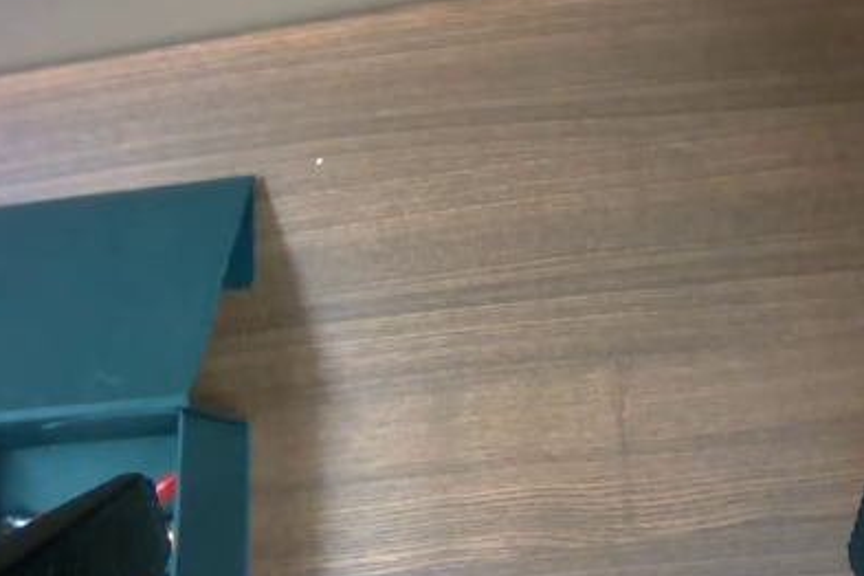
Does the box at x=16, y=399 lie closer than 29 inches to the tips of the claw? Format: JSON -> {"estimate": true}
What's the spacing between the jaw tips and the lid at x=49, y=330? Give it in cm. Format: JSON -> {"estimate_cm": 40.7}
